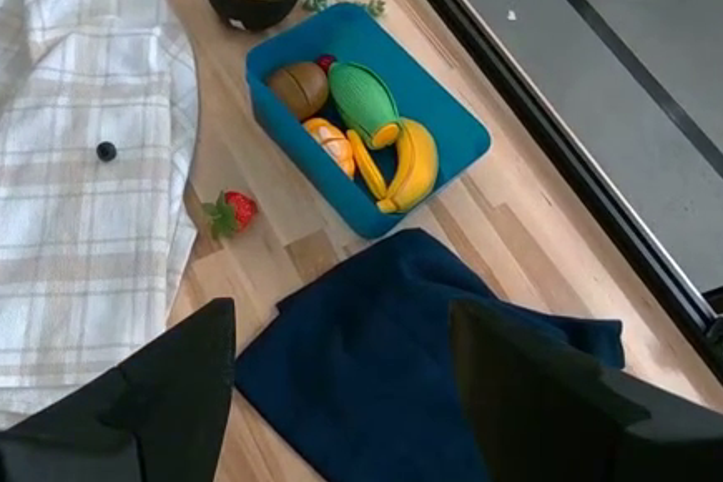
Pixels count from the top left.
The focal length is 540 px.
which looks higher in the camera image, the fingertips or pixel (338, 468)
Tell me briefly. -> The fingertips are higher in the camera image.
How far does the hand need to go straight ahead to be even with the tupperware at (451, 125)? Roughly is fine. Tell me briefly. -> About 15 inches.
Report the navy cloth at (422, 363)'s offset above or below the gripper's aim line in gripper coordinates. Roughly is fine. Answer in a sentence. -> The TCP, moving up or down in the gripper frame to center on the navy cloth at (422, 363), needs to go 7 inches down.
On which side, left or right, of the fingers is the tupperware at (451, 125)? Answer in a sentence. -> For the tupperware at (451, 125), it's right.
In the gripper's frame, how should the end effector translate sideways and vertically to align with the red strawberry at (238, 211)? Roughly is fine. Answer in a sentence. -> Shift 2 inches to the left and 3 inches down.
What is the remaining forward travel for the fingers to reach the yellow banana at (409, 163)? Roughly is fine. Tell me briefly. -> 14 inches forward.
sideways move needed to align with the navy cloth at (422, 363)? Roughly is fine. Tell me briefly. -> Looks like 3 inches to the right.
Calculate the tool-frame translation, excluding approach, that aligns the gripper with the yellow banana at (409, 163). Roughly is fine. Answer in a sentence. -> The alignment correction needed for the yellow banana at (409, 163) in the gripper's frame is 3 inches to the right and 2 inches down.
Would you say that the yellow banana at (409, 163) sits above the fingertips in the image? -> Yes.
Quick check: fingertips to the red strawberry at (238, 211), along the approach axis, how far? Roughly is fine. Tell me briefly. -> The red strawberry at (238, 211): 12 inches.
